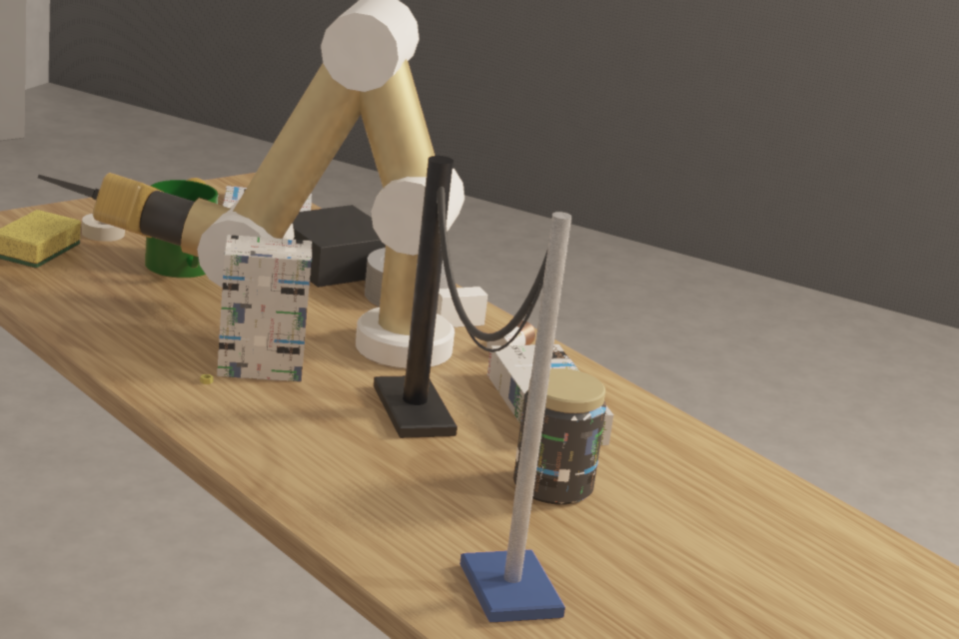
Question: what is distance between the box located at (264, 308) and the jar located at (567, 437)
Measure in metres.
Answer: 0.41m

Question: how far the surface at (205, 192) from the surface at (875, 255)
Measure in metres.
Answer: 2.67m

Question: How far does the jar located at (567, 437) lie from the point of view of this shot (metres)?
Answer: 1.86m

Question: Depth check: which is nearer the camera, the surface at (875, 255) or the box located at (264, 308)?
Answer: the box located at (264, 308)

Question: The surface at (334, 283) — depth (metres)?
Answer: 2.37m

